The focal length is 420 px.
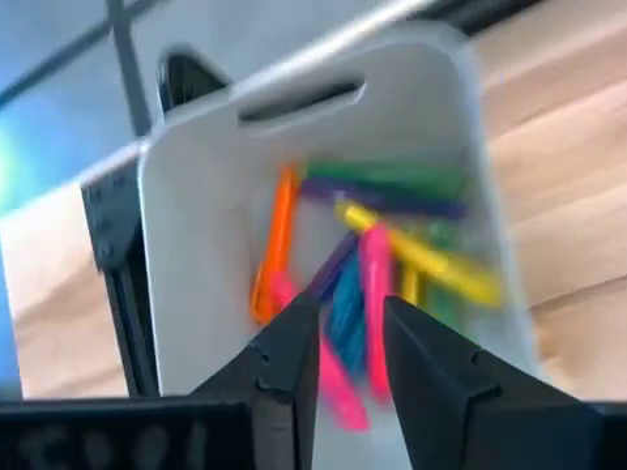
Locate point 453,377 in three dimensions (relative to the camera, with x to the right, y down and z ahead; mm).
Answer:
(22, 22, 64)

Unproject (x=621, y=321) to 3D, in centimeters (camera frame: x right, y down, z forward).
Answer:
(13.0, 3.7, 17.6)

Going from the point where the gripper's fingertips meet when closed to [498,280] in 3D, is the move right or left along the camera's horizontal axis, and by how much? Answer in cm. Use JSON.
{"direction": "right", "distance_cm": 7.4}

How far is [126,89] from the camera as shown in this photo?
4.495 ft

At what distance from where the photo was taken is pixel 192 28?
1.28 metres

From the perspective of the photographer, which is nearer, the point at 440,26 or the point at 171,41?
the point at 440,26

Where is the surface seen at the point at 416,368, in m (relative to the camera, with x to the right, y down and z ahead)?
(0.019, 0.025, 0.078)

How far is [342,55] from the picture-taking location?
0.16 meters

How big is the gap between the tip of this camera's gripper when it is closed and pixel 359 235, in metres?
0.10

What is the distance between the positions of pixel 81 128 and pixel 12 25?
644 millimetres

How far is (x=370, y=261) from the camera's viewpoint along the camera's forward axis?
19.0 cm

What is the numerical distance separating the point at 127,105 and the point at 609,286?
4.766 ft

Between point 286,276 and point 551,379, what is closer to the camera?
point 551,379

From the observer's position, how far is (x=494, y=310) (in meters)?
0.19

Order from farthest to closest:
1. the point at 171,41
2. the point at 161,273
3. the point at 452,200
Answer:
the point at 171,41
the point at 452,200
the point at 161,273

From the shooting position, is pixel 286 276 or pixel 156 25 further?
pixel 156 25

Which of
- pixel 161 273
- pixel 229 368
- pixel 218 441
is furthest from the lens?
pixel 161 273

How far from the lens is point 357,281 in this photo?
0.648 ft

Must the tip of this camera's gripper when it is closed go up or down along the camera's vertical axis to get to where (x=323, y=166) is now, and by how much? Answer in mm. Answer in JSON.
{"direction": "up", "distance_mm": 55}

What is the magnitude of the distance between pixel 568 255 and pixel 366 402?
0.372ft

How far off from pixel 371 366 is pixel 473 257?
7.0cm

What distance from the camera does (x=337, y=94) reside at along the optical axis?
0.17 meters

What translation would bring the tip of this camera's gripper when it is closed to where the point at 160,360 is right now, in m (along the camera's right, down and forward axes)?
(-0.071, 0.029, 0.055)

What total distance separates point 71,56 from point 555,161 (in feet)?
5.67

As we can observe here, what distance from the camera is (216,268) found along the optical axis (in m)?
0.21

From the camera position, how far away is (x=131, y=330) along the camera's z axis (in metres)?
0.25

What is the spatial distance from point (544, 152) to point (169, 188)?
173 mm
